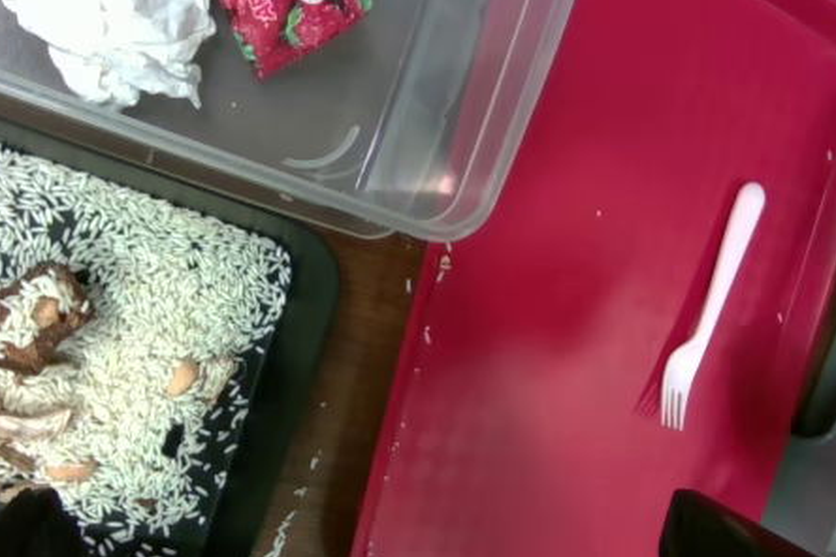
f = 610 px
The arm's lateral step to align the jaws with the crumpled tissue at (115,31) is nine centimetres left.
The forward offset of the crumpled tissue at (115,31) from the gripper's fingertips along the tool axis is sixteen centimetres.
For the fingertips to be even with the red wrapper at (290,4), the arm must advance twenty centimetres.
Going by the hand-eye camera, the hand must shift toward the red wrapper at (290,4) up.
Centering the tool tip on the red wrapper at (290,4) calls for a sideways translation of three centimetres left.
